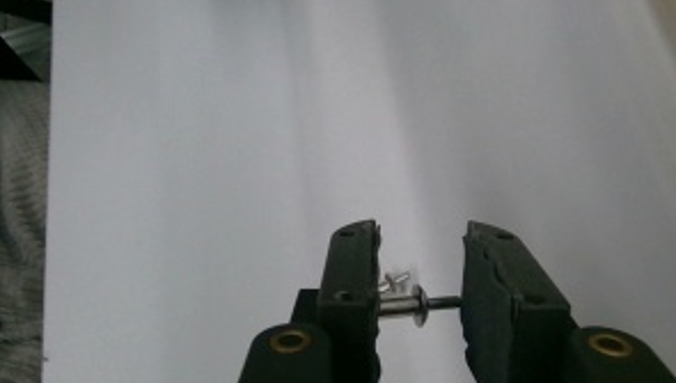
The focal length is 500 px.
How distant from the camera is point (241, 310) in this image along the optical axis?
193 mm

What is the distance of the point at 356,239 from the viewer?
0.097 meters

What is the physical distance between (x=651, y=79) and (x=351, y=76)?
0.391 feet

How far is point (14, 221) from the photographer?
316 millimetres

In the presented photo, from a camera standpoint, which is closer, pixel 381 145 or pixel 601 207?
pixel 601 207

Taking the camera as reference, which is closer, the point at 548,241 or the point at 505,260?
the point at 505,260

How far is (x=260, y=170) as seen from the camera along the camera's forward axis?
21.5 cm

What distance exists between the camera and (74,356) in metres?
0.204

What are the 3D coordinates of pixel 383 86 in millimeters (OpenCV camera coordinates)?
(20, -45, 215)

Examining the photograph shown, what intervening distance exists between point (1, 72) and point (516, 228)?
0.465 m

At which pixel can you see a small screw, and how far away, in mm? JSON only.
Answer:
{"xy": [406, 306], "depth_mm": 111}

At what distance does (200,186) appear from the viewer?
219mm

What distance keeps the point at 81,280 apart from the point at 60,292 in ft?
0.034

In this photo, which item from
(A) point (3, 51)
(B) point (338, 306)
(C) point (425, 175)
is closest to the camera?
(B) point (338, 306)

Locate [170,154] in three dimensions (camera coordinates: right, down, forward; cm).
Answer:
(-7.5, -1.6, 23.0)

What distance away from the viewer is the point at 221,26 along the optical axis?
253 millimetres

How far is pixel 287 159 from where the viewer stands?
8.40 inches

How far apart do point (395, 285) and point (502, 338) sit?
0.105 m
